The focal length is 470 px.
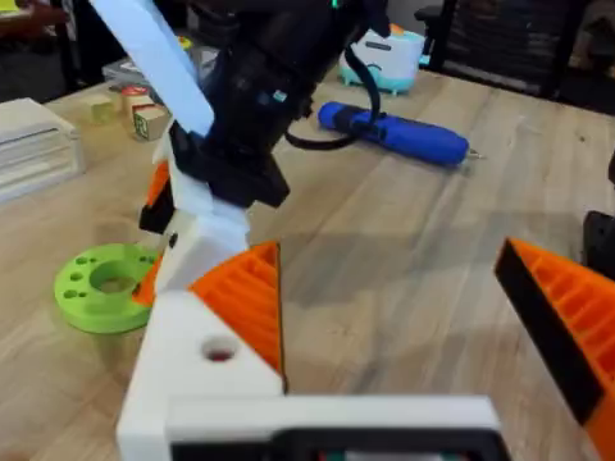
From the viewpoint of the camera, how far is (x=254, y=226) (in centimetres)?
46.9

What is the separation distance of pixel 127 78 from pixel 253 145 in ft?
1.624

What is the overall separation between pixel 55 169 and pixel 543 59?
1643 millimetres

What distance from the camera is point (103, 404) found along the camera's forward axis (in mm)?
296

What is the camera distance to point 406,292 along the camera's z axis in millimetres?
418

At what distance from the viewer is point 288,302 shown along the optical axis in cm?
39.0

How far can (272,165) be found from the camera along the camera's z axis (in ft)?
0.954

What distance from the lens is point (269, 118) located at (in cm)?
26.7

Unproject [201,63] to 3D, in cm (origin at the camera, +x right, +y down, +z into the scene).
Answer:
(-16.8, -26.5, 73.4)

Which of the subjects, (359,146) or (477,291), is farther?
(359,146)

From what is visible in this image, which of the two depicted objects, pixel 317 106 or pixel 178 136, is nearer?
pixel 178 136

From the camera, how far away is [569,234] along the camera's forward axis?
20.58 inches

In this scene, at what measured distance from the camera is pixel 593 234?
1.627ft

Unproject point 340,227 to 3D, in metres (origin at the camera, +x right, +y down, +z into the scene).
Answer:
(0.033, -0.003, 0.485)

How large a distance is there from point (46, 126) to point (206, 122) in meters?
0.322

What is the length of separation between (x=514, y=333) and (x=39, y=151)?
0.494 metres

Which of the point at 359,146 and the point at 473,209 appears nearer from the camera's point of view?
the point at 473,209
